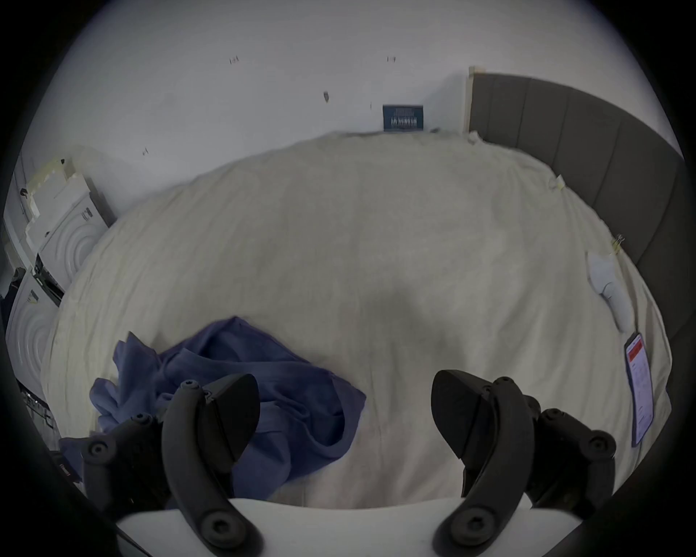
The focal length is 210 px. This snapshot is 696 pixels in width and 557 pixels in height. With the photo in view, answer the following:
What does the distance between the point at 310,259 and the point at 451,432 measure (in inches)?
8.18

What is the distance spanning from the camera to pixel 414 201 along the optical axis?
11.00 inches

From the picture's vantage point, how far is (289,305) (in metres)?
0.196

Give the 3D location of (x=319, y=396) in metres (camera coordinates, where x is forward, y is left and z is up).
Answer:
(0.135, 0.021, -0.086)

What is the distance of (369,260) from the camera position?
22.0cm

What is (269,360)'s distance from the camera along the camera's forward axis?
158 mm

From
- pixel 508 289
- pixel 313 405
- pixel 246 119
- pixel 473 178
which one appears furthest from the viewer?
pixel 246 119

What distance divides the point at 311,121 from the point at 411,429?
958mm

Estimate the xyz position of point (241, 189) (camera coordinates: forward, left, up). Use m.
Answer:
(0.409, 0.247, 0.209)

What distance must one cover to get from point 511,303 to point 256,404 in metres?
0.230

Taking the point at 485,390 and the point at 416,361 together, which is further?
the point at 416,361

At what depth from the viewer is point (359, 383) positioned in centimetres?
14.7

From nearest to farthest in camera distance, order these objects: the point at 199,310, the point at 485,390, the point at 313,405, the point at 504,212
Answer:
the point at 485,390
the point at 313,405
the point at 199,310
the point at 504,212

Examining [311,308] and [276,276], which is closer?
[311,308]

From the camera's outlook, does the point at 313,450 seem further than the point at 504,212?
No

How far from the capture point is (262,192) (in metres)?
0.371

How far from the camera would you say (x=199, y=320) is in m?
0.194

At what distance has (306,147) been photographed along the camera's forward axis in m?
0.594

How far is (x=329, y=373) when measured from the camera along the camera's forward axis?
14.4 cm

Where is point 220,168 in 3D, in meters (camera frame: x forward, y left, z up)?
(0.643, 0.510, 0.439)

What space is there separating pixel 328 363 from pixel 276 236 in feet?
0.607

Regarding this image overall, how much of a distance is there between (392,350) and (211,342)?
174 mm

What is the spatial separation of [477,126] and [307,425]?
0.954 meters
